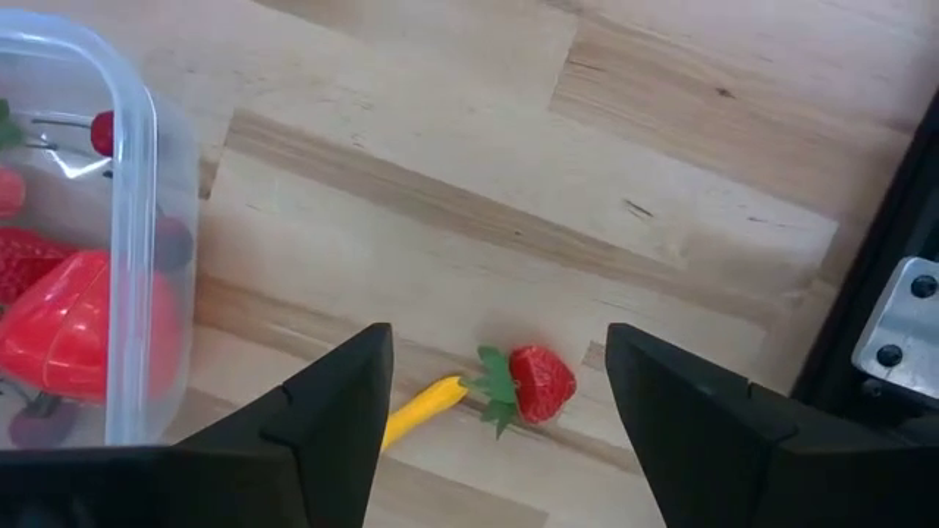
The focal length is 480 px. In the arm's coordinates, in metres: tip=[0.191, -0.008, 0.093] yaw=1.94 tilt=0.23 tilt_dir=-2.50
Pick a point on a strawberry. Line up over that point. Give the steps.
Strawberry: pixel (525, 383)
Going straight down, the gripper lands at: (506, 271)
Gap right in the picture ≈ 0.009 m
Gap up in the picture ≈ -0.044 m
Picture right, in the arm's axes = (cos(yaw), sin(yaw)) = (cos(1.94), sin(1.94)) = (-0.361, 0.933)
Picture up, in the arm's axes = (-sin(yaw), cos(yaw)) = (-0.933, -0.361)
Move = gap right × picture right + gap up × picture up = 0.009 × (-0.361, 0.933) + (-0.044) × (-0.933, -0.361) = (0.038, 0.024) m
Goal = tip + move = (0.191, -0.008) + (0.038, 0.024) = (0.229, 0.016) m
Length of the move = √(0.038² + 0.024²) = 0.045 m
Already lined up (within 0.02 m)? 0.045 ≥ 0.02, so no
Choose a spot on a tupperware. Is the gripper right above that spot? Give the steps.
Tupperware: pixel (96, 197)
Going straight down, the gripper lands at: (506, 271)
Gap right in the picture ≈ -0.183 m
Gap up in the picture ≈ 0.033 m
Picture right, in the arm's axes = (cos(yaw), sin(yaw)) = (cos(1.94), sin(1.94)) = (-0.361, 0.933)
Picture up, in the arm's axes = (-sin(yaw), cos(yaw)) = (-0.933, -0.361)
Move = gap right × picture right + gap up × picture up = -0.183 × (-0.361, 0.933) + 0.033 × (-0.933, -0.361) = (0.035, -0.183) m
Goal = tip + move = (0.191, -0.008) + (0.035, -0.183) = (0.226, -0.191) m
Length of the move = √(0.035² + (-0.183)²) = 0.186 m
Lined up (within 0.02 m)? 0.186 ≥ 0.02, so no
